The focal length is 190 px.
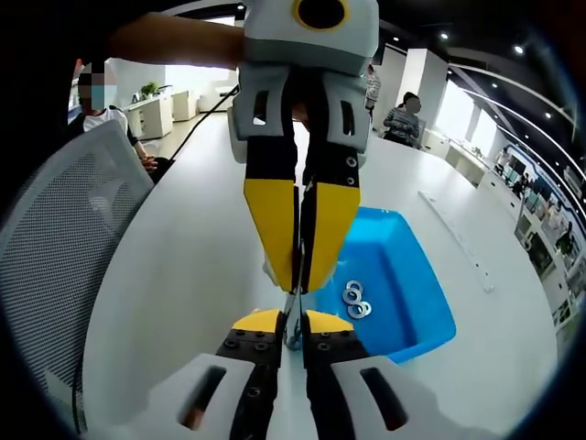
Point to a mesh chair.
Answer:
(64,238)

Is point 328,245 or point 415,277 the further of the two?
point 415,277

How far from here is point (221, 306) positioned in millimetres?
160

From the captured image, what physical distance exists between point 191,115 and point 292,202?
4.425 meters

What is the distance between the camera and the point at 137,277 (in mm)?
157

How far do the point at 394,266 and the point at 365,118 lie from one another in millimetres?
186

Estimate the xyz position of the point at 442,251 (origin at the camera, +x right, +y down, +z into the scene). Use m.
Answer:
(0.253, 0.048, 0.259)

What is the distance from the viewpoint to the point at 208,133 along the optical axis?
1.653ft

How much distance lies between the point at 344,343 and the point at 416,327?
14.7cm

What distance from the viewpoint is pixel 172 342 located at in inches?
4.78

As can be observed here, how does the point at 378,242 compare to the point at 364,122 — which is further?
the point at 378,242

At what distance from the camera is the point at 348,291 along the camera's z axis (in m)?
0.184

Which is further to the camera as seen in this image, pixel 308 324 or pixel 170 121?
pixel 170 121

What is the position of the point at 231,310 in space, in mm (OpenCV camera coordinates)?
(-59, 80, 159)

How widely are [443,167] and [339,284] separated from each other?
0.876m

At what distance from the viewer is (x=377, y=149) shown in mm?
595

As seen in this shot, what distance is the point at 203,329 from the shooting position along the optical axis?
5.50 inches

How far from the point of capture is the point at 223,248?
210 millimetres
